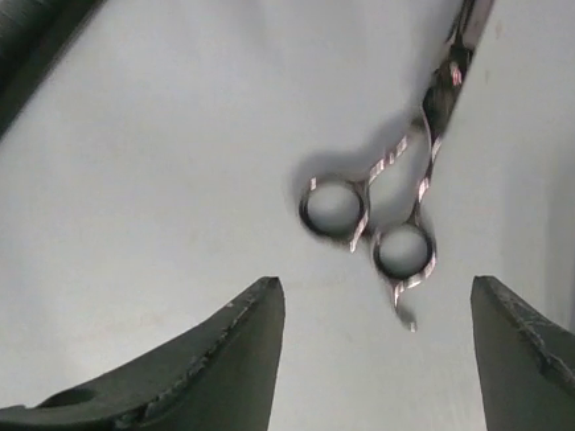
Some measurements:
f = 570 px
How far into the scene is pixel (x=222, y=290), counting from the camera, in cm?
22.9 centimeters.

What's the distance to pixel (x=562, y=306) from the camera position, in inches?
8.1 inches or so.

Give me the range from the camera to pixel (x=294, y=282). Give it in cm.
It's 22.2 centimeters away.

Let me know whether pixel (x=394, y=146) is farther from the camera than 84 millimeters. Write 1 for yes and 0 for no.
1

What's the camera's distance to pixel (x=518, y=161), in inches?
That's 7.5 inches.

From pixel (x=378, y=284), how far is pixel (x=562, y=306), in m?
About 0.072 meters.

